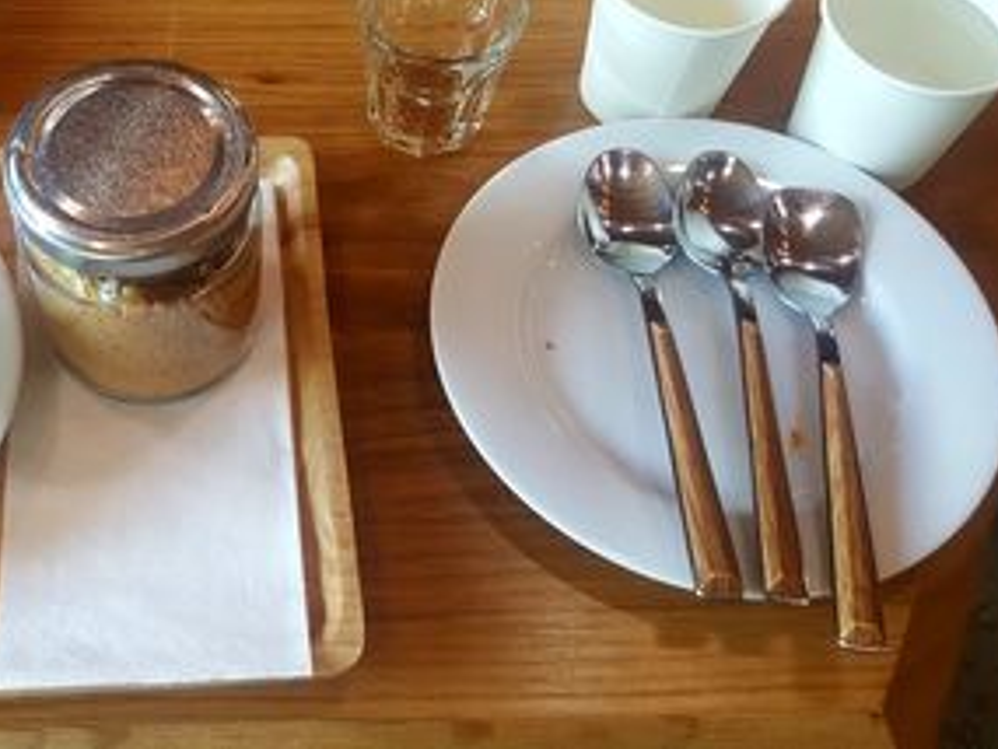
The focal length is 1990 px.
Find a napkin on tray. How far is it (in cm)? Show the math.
Pixel: (155, 530)
Edges: (64, 687), (271, 201)
Apparent size = √((271 - 64)² + (687 - 201)²) = 528 px
Physical size ≈ 15.1 cm
Depth = focal length × physical size / apparent size = 1990 × 15.1 / 528 = 56.9 cm
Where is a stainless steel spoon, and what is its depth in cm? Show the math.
Pixel: (821, 292)
Edges: (807, 190), (863, 649)
Apparent size = √((863 - 807)² + (649 - 190)²) = 462 px
Physical size ≈ 14.3 cm
Depth = focal length × physical size / apparent size = 1990 × 14.3 / 462 = 61.6 cm
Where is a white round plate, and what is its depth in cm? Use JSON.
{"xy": [600, 386], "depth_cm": 59.9}
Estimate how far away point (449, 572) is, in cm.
57.6
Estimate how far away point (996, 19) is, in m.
0.653
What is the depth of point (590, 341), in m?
0.611
